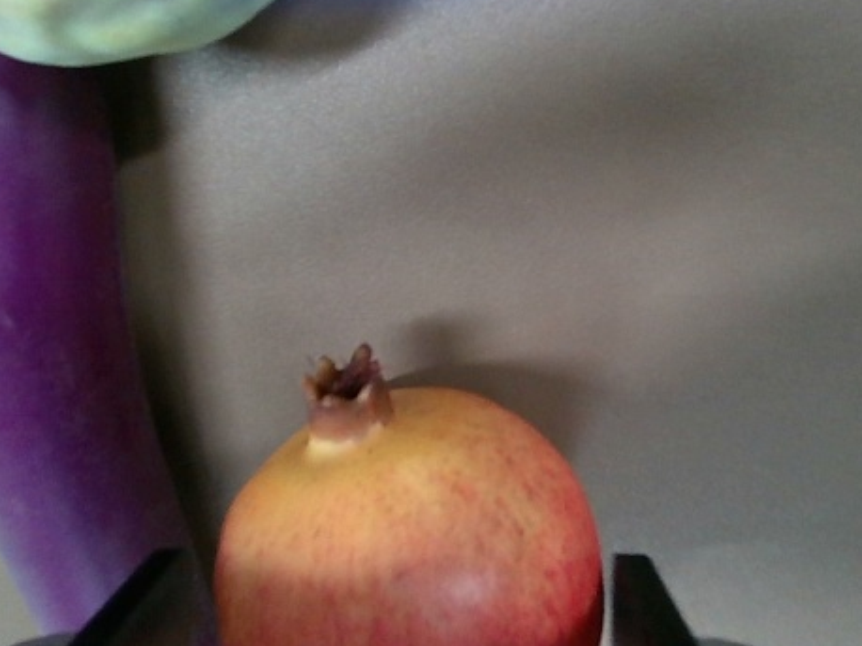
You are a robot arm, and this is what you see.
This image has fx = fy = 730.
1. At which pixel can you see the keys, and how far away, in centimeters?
I don't see the keys anywhere in the frame.
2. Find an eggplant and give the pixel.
(17,358)
